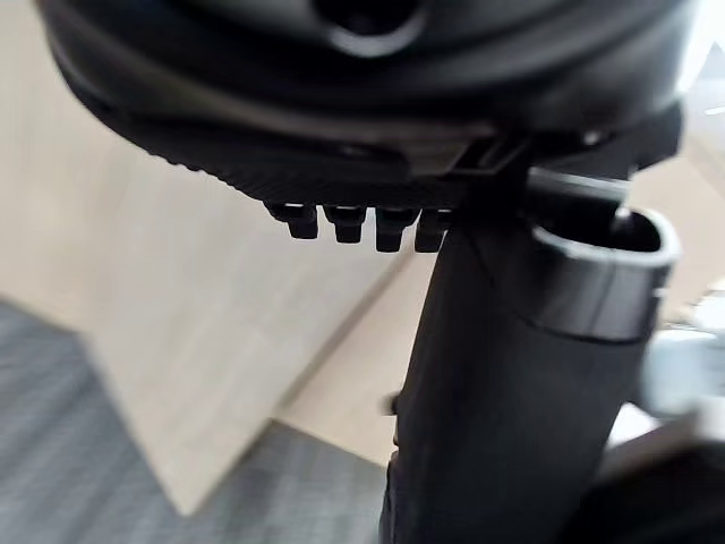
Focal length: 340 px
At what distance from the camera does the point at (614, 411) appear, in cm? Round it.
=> 5 cm
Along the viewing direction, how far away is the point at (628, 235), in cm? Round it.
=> 5 cm
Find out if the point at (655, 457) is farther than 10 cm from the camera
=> No
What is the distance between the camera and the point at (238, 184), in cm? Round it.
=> 7 cm
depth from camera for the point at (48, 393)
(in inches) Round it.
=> 23 in
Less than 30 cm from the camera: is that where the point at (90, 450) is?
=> No
